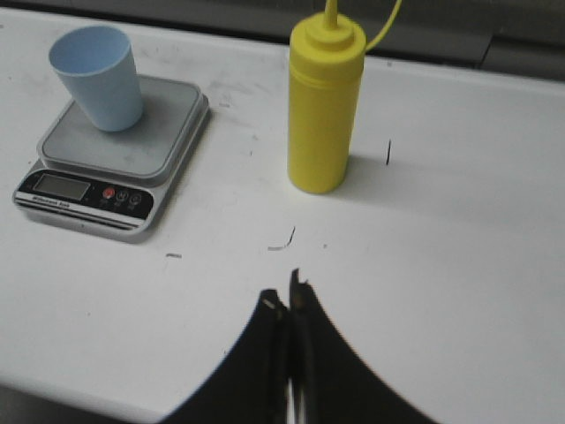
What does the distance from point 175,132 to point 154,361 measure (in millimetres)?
232

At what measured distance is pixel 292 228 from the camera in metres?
0.44

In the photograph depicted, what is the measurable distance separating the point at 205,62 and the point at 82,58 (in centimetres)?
19.2

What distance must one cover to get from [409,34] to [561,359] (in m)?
0.41

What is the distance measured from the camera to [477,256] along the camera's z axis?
1.384 feet

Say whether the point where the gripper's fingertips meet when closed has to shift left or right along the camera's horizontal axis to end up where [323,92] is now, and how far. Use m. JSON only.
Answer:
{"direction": "right", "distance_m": 0.032}

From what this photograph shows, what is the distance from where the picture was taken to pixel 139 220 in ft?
1.38

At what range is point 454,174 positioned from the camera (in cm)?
48.4

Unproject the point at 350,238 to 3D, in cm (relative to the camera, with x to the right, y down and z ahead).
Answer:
(7.0, 3.6, 43.5)

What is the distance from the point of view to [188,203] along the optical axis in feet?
1.50

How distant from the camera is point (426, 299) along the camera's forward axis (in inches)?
15.59

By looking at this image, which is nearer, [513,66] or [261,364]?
[261,364]

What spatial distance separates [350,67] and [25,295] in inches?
13.64

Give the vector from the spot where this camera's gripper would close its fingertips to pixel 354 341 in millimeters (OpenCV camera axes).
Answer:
(61, 87, 256)

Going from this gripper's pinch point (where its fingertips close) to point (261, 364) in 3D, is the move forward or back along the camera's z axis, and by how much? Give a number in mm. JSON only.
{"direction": "back", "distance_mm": 40}

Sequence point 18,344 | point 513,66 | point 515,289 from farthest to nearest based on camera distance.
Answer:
1. point 513,66
2. point 515,289
3. point 18,344

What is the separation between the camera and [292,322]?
0.09 meters

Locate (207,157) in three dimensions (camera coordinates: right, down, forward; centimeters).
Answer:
(-8.3, -5.0, 49.6)

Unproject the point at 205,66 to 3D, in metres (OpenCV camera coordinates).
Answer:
(-0.102, -0.184, 0.595)

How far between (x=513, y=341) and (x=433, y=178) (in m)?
0.18

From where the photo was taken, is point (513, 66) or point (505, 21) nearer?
point (505, 21)

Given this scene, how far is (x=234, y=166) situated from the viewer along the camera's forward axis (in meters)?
0.49

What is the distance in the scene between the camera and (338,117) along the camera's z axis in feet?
1.24

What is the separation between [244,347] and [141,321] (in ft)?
1.08

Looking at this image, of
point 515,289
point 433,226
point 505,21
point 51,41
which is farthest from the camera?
point 51,41

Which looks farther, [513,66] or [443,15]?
[513,66]

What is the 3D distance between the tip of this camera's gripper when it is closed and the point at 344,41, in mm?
270
